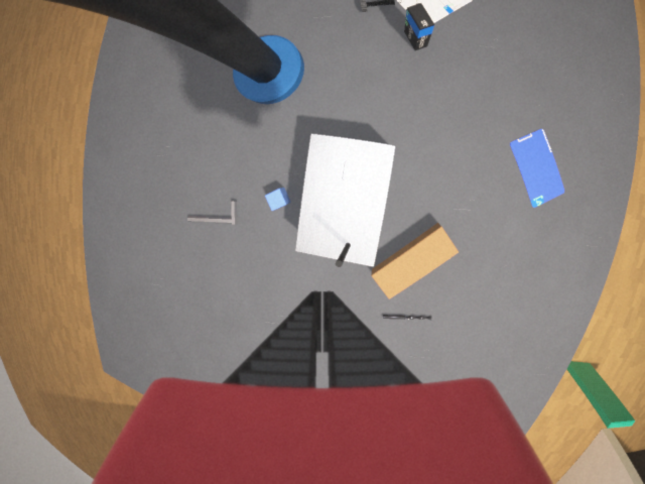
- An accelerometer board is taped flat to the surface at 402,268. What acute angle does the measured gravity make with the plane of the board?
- 90°.
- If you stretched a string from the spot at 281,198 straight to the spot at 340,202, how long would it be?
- 86 mm.
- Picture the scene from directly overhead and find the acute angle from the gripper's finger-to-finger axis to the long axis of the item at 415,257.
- 39°.
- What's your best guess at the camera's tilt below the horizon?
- 72°.
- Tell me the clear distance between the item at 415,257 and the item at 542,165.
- 116 mm.
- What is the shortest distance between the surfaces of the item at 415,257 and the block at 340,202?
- 15 mm.
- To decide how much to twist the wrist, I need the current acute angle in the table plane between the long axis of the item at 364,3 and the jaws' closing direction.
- 6°.
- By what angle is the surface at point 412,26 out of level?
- 89°.
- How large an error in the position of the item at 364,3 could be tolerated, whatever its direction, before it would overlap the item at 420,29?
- 37 mm.
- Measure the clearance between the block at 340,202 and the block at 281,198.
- 29 mm.
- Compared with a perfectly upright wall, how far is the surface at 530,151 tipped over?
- 90°.
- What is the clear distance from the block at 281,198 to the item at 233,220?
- 47 mm.
